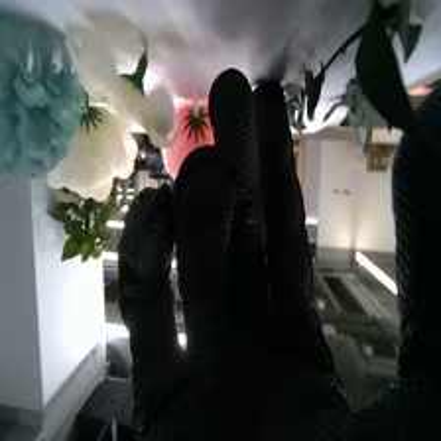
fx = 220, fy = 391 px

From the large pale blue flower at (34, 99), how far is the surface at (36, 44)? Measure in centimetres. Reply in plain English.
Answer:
Around 1.2 cm, point to point.
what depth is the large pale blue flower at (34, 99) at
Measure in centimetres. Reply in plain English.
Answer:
9.2 cm or so.
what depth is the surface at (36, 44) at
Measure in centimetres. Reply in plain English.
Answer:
The camera is 9.0 cm from the surface at (36, 44).
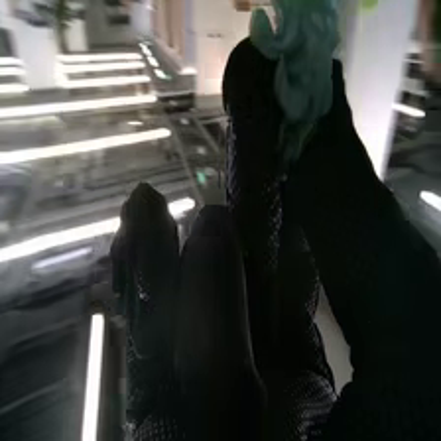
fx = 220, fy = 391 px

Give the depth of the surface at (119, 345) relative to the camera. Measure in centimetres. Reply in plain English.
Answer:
Close to 245.6 cm.
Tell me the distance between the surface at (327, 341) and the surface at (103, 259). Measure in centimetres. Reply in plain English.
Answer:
About 288.9 cm, straight-line.
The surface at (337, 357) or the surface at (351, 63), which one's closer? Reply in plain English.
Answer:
The surface at (351, 63) is nearer.
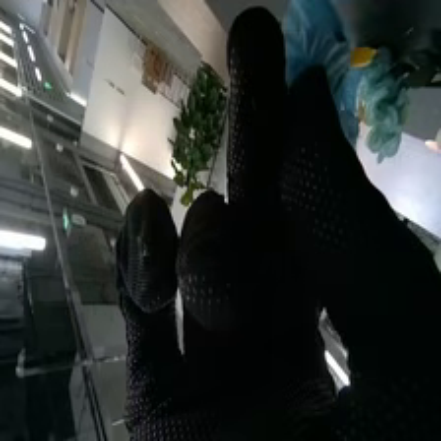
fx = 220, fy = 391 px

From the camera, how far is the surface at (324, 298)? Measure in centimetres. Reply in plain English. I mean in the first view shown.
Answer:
It's roughly 395.5 cm from the lens.
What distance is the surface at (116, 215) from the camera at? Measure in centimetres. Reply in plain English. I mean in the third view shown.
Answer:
369.7 cm.
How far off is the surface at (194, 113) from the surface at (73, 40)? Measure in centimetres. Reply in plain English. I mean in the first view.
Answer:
7.5 cm
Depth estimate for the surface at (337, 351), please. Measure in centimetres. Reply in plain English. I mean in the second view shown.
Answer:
The depth is 251.8 cm.
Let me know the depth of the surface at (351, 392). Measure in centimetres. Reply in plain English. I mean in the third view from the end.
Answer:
That's 275.1 cm.
